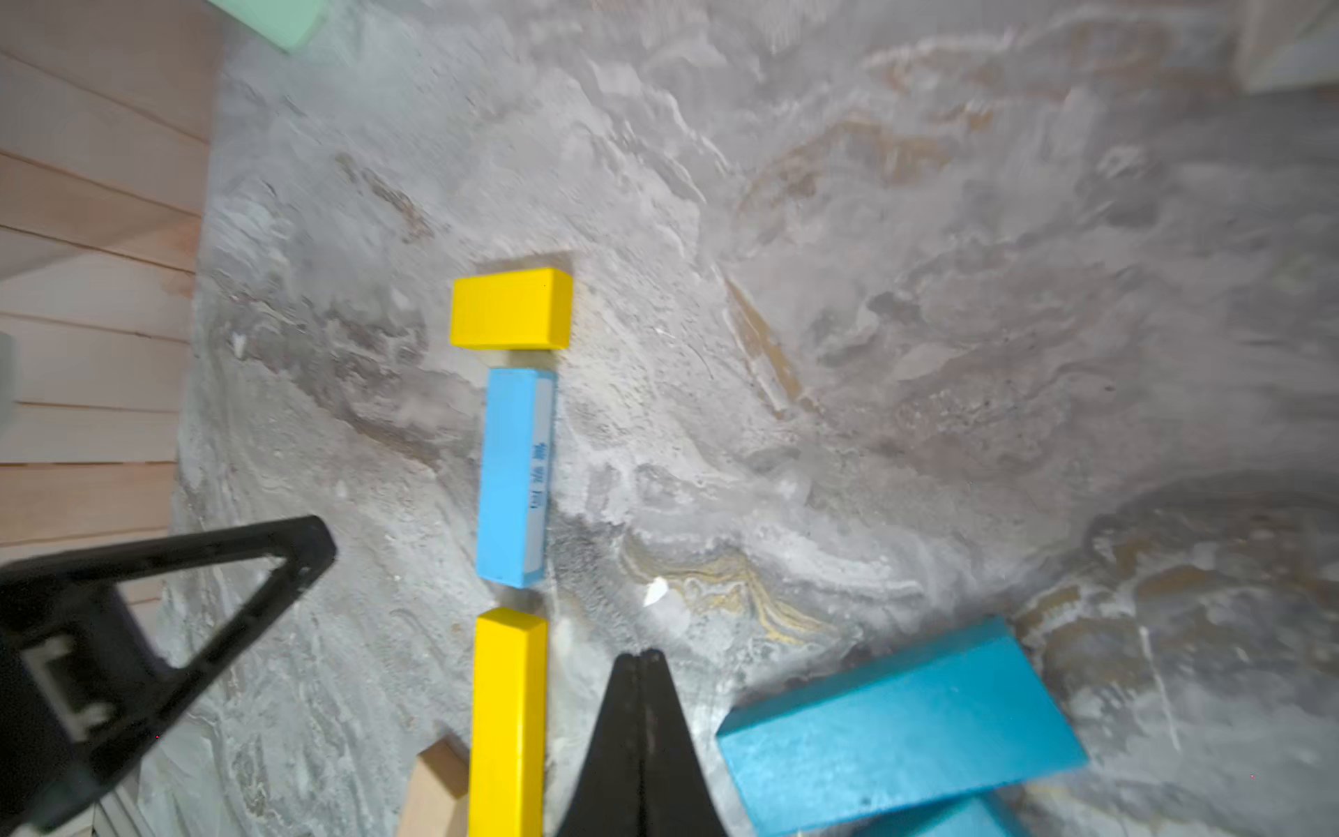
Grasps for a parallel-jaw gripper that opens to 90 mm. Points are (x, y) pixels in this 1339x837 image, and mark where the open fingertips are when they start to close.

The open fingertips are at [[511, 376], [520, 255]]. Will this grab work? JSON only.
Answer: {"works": false, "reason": "blocked"}

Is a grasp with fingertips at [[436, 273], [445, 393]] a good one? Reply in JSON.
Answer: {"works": false, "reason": "misses"}

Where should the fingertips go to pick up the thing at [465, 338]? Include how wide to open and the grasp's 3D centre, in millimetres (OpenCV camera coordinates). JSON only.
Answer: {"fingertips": [[465, 389], [557, 232]], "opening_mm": 85, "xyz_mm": [-63, -43, 221]}

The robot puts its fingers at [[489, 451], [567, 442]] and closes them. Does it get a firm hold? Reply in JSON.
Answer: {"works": true}

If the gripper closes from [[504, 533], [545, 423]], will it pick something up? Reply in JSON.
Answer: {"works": false, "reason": "too_narrow"}

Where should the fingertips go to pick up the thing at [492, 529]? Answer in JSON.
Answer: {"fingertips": [[474, 556], [566, 582]]}

